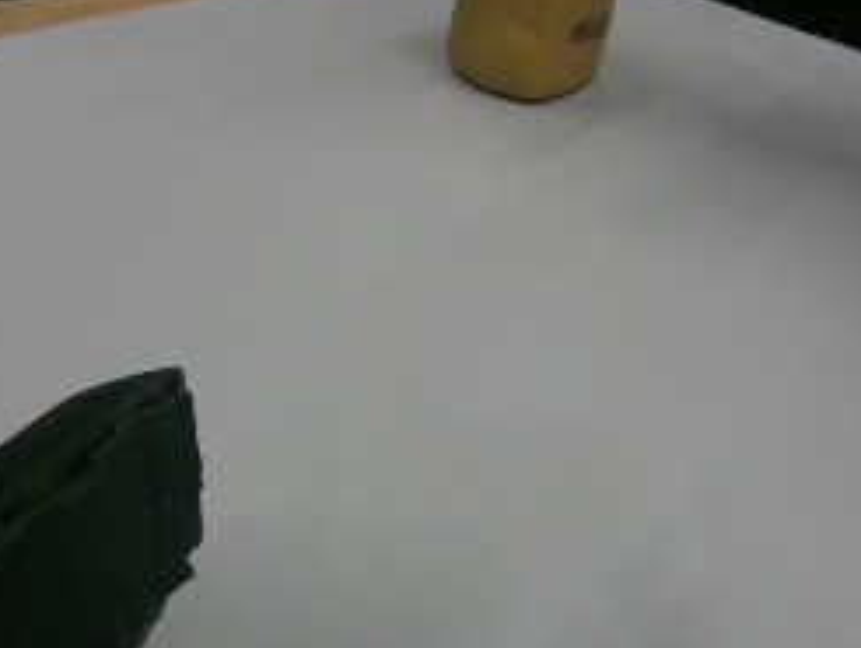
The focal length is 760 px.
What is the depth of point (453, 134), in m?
0.335
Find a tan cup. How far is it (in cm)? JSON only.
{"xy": [533, 15], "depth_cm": 34.2}
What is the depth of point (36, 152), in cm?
28.1
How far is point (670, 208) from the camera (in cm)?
31.3
